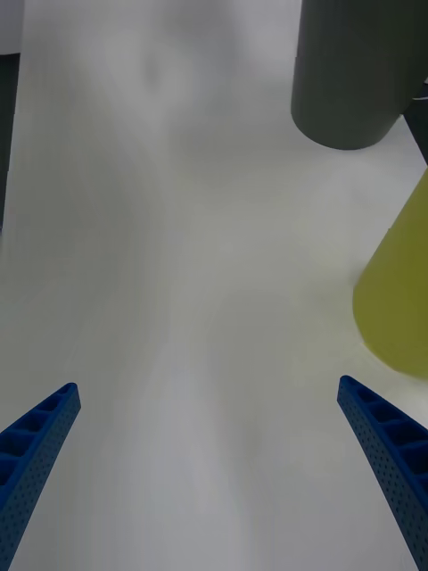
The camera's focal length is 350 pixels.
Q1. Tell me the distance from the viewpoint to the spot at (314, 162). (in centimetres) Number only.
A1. 50.4

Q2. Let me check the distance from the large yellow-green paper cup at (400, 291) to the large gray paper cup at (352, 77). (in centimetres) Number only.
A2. 26.7

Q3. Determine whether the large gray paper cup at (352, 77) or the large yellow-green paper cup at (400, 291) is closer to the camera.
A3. large yellow-green paper cup

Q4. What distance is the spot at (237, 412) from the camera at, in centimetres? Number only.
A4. 37.0

